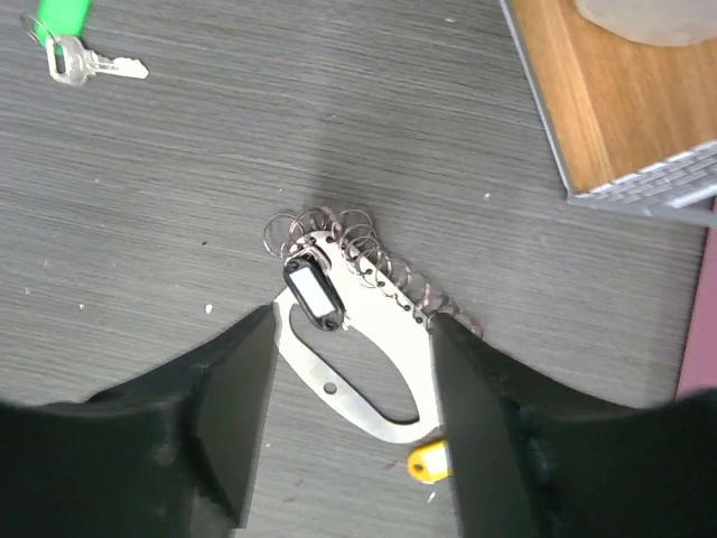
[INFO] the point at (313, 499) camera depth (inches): 11.3
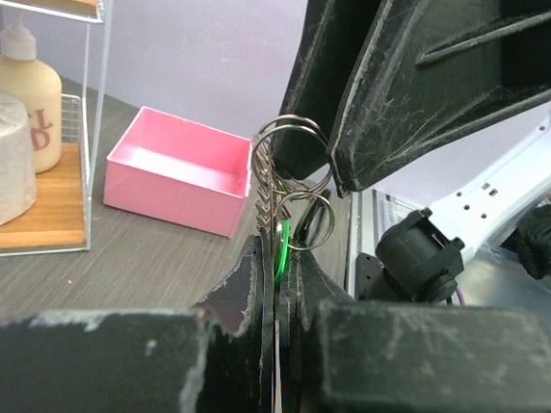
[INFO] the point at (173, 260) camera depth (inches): 17.6
